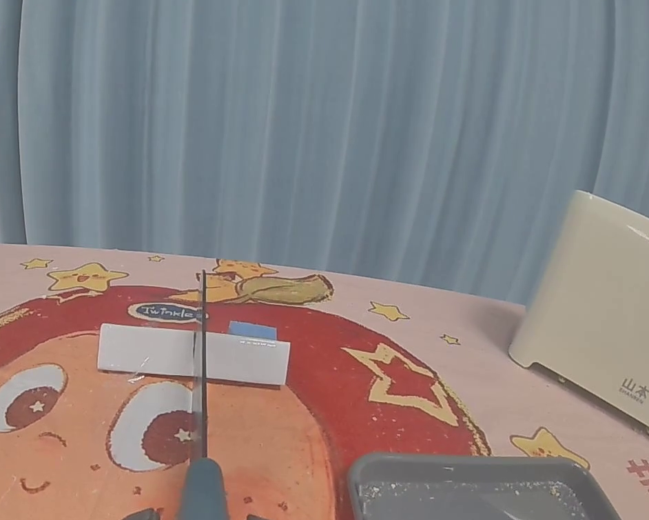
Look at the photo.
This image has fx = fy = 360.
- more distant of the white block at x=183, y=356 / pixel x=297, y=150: Pixel x=297, y=150.
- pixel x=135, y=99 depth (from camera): 794 mm.
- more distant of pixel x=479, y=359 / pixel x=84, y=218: Pixel x=84, y=218.
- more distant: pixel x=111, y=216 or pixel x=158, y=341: Pixel x=111, y=216.
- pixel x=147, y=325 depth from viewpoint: 240 mm.
